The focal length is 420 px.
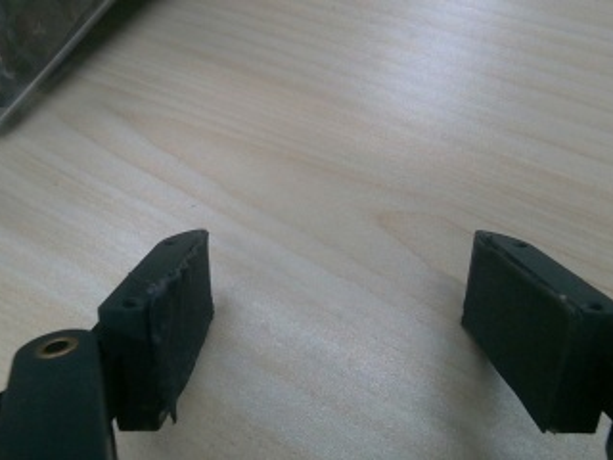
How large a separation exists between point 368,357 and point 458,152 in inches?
2.89

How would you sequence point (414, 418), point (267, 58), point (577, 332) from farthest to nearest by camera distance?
point (267, 58)
point (414, 418)
point (577, 332)

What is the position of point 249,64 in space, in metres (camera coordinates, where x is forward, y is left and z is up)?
(0.154, 0.021, 0.062)

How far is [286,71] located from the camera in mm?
152

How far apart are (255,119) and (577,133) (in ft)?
0.353

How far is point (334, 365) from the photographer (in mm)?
100

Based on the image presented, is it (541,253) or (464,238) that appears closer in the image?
(541,253)

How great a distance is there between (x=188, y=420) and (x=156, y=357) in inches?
1.47

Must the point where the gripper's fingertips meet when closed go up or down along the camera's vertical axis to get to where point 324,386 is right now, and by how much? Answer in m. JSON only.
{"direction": "down", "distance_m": 0.030}

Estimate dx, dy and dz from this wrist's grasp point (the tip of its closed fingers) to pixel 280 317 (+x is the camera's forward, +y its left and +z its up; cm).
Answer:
(-0.7, 1.4, -1.6)

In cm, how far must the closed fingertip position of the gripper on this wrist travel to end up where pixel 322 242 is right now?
0.6

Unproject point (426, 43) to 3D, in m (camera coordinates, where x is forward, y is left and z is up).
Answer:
(0.162, -0.047, 0.073)

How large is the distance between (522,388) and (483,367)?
0.029 metres

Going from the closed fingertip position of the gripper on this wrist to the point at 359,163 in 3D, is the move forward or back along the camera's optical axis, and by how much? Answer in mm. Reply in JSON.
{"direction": "forward", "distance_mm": 18}

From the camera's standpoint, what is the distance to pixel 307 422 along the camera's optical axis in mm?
93

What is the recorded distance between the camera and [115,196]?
0.123m

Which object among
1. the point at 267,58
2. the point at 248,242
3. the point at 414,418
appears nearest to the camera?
the point at 414,418

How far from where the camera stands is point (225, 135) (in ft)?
0.446

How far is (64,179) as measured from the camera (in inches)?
4.95

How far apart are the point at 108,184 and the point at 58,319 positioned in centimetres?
4.2

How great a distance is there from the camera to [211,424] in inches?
3.63

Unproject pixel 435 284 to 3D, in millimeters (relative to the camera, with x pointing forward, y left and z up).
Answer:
(111, -34, -14)

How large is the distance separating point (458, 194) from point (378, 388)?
0.063 m

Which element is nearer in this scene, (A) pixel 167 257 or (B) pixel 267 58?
(A) pixel 167 257

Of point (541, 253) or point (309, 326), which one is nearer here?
point (541, 253)

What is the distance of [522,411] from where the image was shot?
3.74 inches

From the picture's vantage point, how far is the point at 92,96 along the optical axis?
0.473 ft
